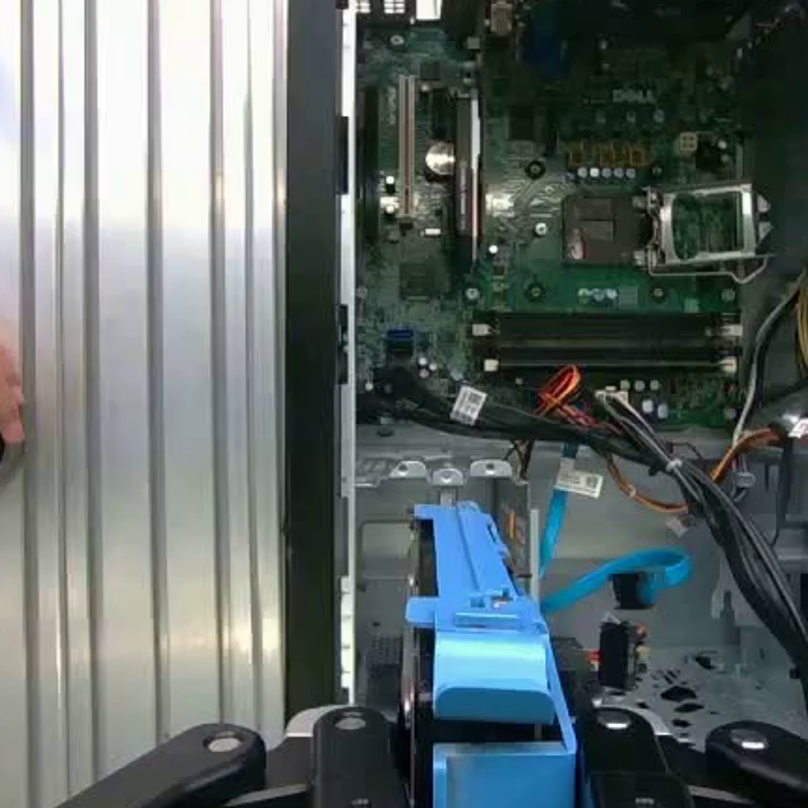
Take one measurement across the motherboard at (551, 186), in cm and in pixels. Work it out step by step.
Actual size ≈ 20.9 cm
Opposite edges: (535, 389), (563, 50)
Size in the image = sqrt((563 - 535)^2 + (389 - 50)^2) = 340 px
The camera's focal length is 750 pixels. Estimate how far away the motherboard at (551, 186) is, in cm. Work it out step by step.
Distance from the camera = focal length * actual size / size in the image = 750 * 20.9 / 340 = 46.1 cm
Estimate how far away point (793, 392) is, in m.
0.456
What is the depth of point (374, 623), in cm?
45.8
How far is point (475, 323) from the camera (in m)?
0.439
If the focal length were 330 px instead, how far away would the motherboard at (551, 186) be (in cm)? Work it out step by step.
Distance from the camera = focal length * actual size / size in the image = 330 * 20.9 / 340 = 20.3 cm
